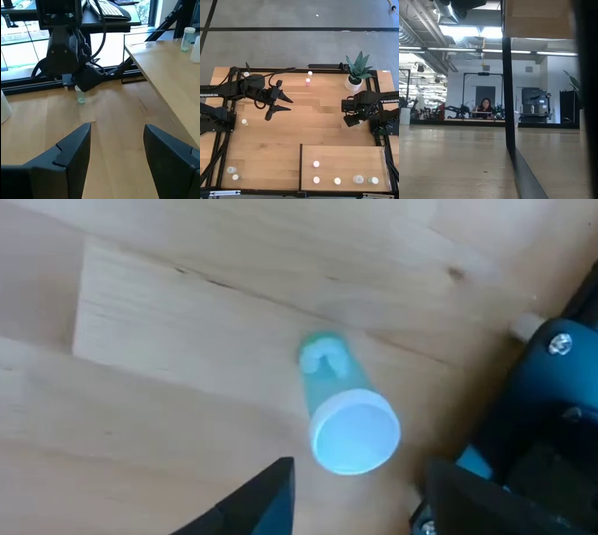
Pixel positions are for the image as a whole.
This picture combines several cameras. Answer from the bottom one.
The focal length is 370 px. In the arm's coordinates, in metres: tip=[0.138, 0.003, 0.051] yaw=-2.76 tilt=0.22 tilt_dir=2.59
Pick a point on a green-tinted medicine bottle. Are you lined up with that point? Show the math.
Green-tinted medicine bottle: at (344, 413)
Going straight down, the gripper lands at: (367, 461)
Error right in the picture ≈ -0.007 m
Error up in the picture ≈ 0.016 m
Picture right, in the arm's axes = (cos(yaw), sin(yaw)) = (cos(-2.76), sin(-2.76)) = (-0.928, -0.372)
Picture up, in the arm's axes = (-sin(yaw), cos(yaw)) = (0.372, -0.928)
Move = error right · picture right + error up · picture up = -0.007 · (-0.928, -0.372) + 0.016 · (0.372, -0.928) = (0.012, -0.012) m
New position = tip + move = (0.138, 0.003) + (0.012, -0.012) = (0.150, -0.009) m
Distance to move = √(0.012² + (-0.012)²) = 0.017 m
Lined up (within 0.02 m)? 0.017 < 0.02, so yes
